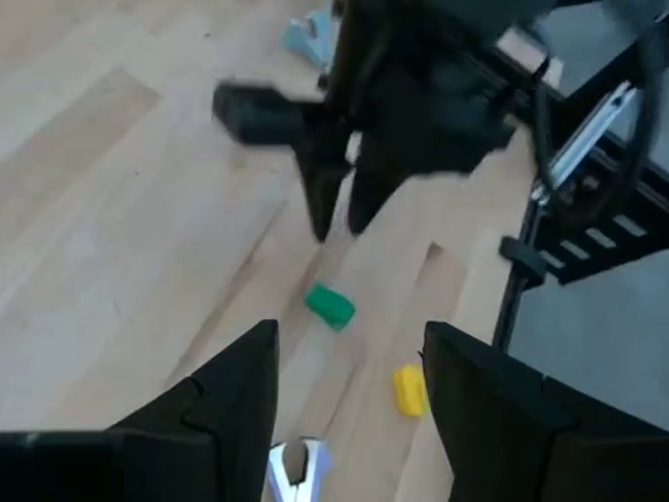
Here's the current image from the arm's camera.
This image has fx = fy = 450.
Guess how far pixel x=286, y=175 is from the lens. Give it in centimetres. approximately 41.2 cm
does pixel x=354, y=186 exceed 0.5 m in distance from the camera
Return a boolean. false
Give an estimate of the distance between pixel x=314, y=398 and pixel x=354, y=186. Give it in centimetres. approximately 16.1 cm
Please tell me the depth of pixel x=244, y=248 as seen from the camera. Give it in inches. approximately 14.4 in
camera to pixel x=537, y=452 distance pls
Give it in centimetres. approximately 6.2 cm
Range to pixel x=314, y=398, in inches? approximately 13.4 in
